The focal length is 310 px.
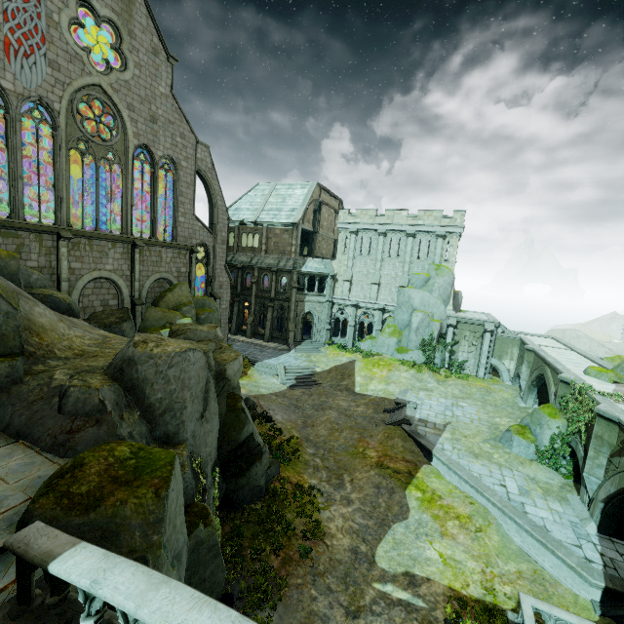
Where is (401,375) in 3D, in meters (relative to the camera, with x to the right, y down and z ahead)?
(8.40, 6.02, 29.39)

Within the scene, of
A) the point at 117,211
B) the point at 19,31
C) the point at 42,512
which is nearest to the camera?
the point at 42,512

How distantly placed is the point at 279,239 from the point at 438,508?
103 feet

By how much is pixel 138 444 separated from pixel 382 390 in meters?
23.0

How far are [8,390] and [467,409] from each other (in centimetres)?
2656

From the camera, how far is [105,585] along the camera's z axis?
311 centimetres

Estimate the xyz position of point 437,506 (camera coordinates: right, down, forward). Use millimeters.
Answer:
(6086, 9449, 15156)

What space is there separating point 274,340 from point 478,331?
74.6 feet

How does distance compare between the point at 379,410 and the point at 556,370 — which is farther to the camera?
the point at 379,410

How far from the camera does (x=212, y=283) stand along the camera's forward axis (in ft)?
105

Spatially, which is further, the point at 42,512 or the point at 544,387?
the point at 544,387

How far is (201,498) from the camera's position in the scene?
9.31m

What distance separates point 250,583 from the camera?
1092 cm

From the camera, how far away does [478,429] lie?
840 inches

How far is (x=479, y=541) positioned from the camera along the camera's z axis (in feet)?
43.7

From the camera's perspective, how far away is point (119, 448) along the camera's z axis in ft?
21.9

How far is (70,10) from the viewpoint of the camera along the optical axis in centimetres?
1814

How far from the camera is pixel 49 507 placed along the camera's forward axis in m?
5.28

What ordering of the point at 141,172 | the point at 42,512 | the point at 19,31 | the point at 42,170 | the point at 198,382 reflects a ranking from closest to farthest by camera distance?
1. the point at 42,512
2. the point at 198,382
3. the point at 19,31
4. the point at 141,172
5. the point at 42,170

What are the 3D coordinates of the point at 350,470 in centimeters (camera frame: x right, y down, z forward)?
(220, 905, 1783)

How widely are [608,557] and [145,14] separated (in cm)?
3961

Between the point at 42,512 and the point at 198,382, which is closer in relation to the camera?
the point at 42,512

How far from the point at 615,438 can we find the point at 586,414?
2.80m
